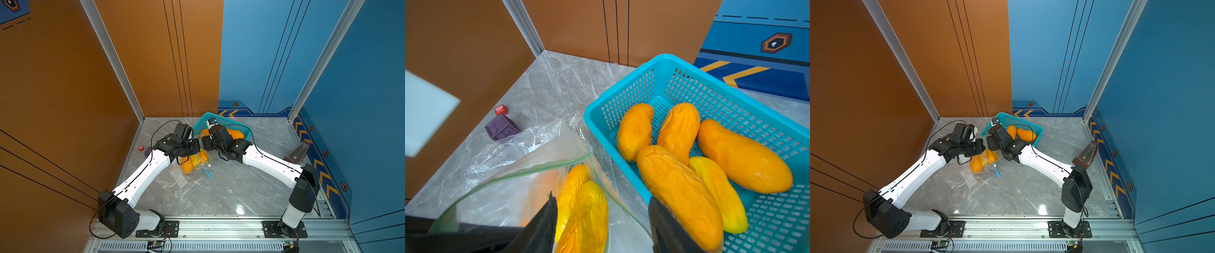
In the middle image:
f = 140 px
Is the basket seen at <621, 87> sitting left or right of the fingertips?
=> Right
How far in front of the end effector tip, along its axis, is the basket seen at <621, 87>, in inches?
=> 10.0 in
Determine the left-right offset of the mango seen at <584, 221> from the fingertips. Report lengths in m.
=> Left: 0.023 m
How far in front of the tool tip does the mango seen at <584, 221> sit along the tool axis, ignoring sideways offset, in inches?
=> 1.6 in
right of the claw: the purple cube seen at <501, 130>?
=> No
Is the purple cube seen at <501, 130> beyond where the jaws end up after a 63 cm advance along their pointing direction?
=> No
